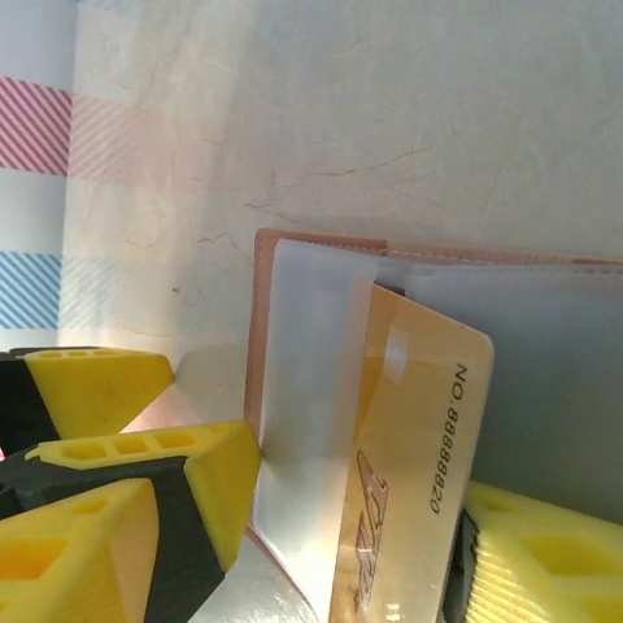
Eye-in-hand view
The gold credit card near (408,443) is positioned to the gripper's right.
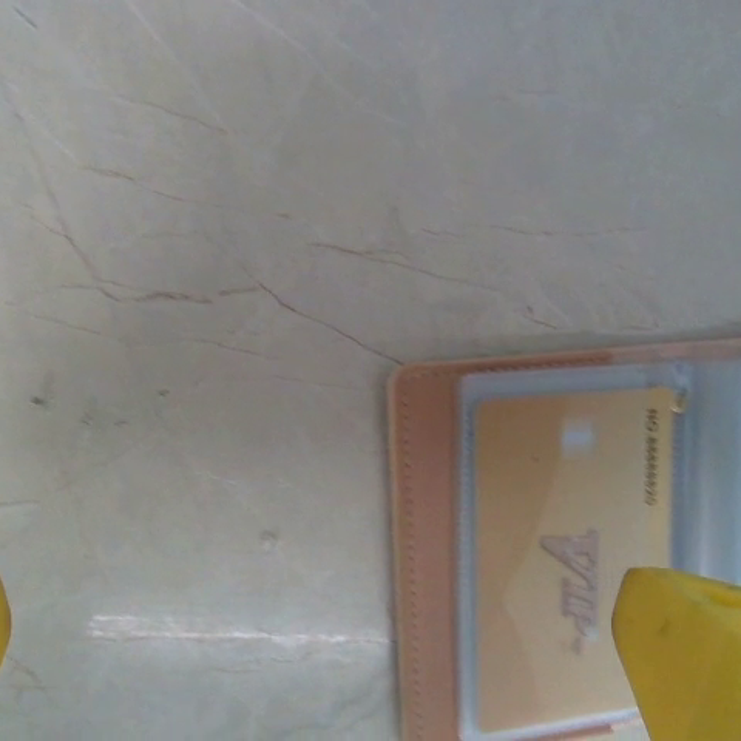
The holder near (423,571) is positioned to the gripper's right.
